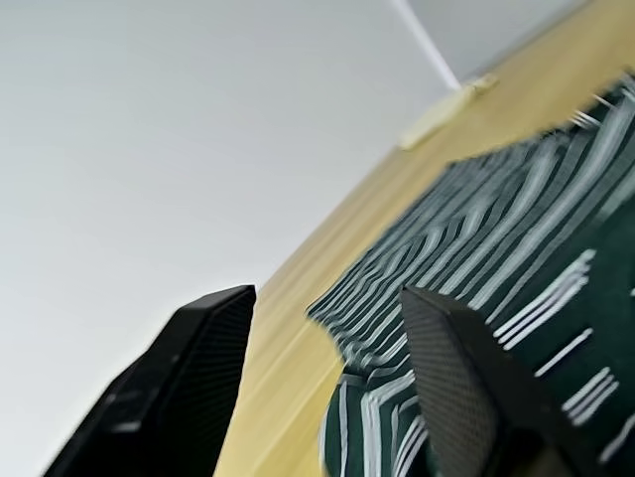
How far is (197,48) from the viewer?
24.72 inches

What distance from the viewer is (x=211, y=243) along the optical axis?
0.670m

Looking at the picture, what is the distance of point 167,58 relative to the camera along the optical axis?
0.608 meters

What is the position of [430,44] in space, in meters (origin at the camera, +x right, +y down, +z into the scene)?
(0.296, -0.582, 0.820)

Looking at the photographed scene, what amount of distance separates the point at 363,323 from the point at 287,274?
0.396 metres

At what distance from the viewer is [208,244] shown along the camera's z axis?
668mm

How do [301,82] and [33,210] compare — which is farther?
[301,82]

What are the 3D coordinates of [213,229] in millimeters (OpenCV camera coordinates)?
(-240, -64, 668)

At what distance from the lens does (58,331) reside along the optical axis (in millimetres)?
572

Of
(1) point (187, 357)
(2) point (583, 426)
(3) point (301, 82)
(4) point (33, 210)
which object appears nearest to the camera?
(1) point (187, 357)

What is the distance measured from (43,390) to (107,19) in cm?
71.9

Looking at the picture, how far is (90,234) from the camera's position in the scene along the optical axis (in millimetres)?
581

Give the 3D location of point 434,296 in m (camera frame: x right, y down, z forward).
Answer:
(0.032, 0.011, 0.084)

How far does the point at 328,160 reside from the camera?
747mm

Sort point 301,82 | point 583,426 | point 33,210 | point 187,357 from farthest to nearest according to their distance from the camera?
point 301,82 → point 33,210 → point 583,426 → point 187,357

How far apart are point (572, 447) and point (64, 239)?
740mm

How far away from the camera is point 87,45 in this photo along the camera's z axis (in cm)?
56.0

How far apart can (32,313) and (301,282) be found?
1.647ft

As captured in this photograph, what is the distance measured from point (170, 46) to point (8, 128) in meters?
0.333

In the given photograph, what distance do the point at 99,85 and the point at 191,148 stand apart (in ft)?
0.621

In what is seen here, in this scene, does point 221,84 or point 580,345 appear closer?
point 580,345

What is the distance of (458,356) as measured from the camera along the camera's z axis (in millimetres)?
63

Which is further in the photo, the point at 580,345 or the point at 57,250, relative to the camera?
the point at 57,250
